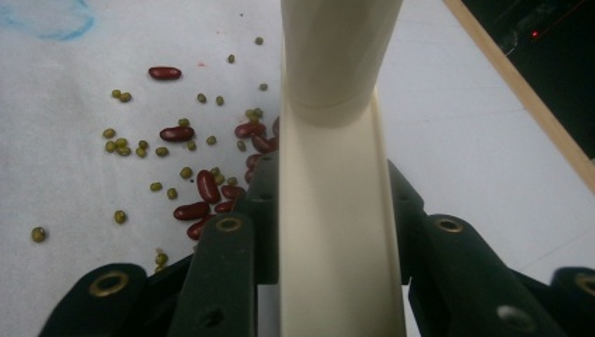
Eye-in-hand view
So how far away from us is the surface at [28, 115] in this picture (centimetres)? 13.4 cm
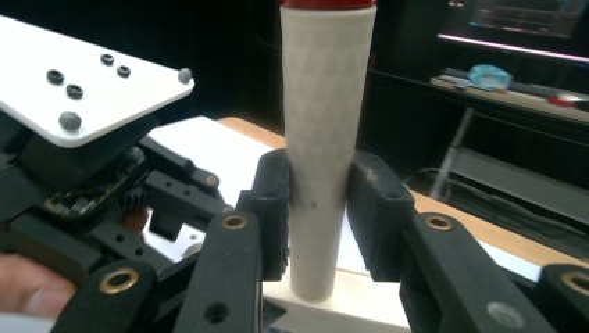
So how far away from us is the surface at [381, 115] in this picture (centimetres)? 191.4 cm
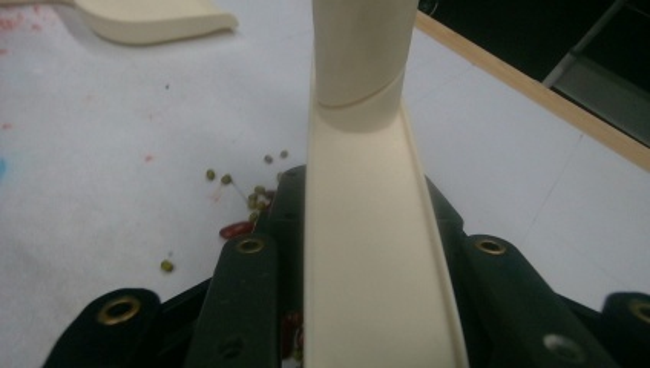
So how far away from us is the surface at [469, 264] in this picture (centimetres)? 6.7 cm
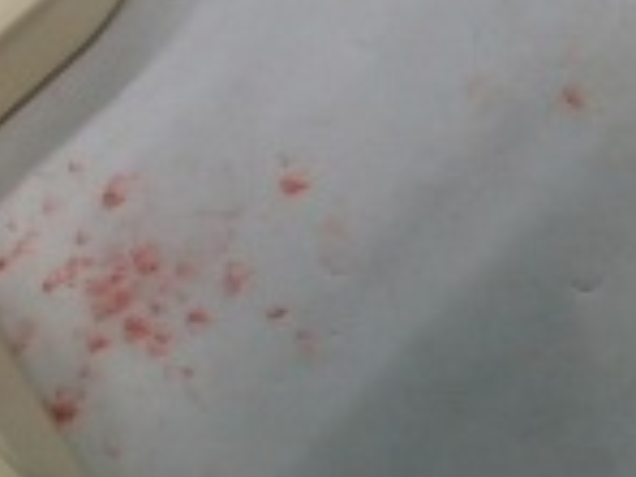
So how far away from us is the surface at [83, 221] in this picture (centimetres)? 16.1 cm
